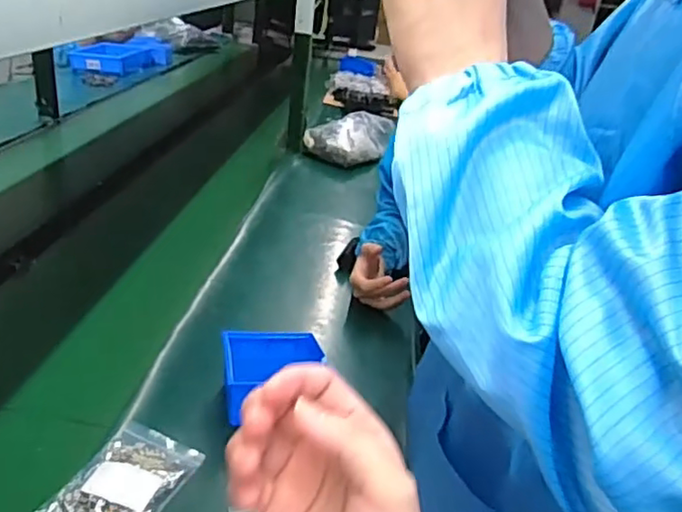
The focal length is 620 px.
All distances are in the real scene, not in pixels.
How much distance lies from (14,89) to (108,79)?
0.33m

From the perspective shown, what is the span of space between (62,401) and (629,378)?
0.66 m

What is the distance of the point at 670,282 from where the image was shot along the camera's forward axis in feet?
0.79

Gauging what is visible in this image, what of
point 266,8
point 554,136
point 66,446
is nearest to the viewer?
point 554,136

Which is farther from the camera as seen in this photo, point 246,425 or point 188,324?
point 188,324

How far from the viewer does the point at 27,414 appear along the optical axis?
677 mm

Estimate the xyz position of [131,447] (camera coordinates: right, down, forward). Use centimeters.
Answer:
(-23.0, 21.0, 65.8)

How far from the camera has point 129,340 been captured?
0.85 metres

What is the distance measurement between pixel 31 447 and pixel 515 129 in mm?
599

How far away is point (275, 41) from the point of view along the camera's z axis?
2721 mm

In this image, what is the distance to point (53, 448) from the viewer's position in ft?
2.18

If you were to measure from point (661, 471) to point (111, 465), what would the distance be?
0.55 meters

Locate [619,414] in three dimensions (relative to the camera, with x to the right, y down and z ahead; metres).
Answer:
(0.105, 0.060, 0.234)

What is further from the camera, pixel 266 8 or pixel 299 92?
pixel 266 8

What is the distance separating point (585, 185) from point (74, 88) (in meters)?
2.37

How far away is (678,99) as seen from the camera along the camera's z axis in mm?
276

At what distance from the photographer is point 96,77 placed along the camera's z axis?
2.33 metres

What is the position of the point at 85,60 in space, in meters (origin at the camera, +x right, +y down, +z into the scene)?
(-1.011, -0.764, 2.465)

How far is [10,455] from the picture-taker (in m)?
0.63

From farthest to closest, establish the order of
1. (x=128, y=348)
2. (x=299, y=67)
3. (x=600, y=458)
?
(x=299, y=67) → (x=128, y=348) → (x=600, y=458)

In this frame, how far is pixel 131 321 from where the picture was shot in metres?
0.88

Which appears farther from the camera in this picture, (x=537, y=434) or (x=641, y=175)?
(x=641, y=175)

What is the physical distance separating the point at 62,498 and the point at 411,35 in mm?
517
